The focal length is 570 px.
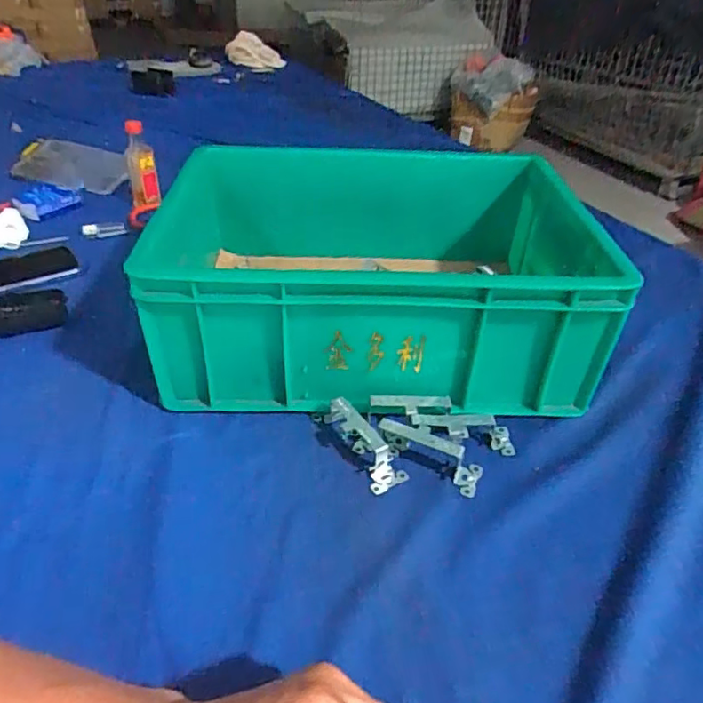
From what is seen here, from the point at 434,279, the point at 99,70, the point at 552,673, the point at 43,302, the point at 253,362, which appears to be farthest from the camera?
the point at 99,70

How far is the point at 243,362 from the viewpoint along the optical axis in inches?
19.36

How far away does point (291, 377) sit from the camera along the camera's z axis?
0.500m

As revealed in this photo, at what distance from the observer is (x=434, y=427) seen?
1.561 feet

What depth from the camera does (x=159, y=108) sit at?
4.307 feet

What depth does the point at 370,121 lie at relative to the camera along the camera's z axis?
1575 mm

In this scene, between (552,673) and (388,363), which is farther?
(388,363)

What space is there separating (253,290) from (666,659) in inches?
14.46

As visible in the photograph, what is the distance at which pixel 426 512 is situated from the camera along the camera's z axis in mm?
438

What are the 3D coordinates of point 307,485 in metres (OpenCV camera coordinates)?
(-0.035, 0.107, 0.453)

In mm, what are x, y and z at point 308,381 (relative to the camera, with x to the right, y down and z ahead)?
(-38, 27, 503)

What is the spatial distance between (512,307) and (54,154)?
85.7cm

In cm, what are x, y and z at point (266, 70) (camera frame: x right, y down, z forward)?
(-23.4, -76.9, 156.4)

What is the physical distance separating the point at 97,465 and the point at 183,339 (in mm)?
123

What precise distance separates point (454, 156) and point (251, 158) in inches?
9.15

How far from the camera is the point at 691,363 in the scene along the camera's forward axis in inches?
23.07

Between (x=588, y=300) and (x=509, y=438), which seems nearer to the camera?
(x=588, y=300)

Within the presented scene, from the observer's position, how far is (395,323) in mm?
464

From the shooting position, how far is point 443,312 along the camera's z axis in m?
0.455

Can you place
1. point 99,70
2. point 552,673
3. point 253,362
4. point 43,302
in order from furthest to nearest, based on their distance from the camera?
1. point 99,70
2. point 43,302
3. point 253,362
4. point 552,673

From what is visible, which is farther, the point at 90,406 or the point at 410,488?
the point at 90,406

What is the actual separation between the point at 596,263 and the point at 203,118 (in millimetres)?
1128

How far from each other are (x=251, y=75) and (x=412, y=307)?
1.324m
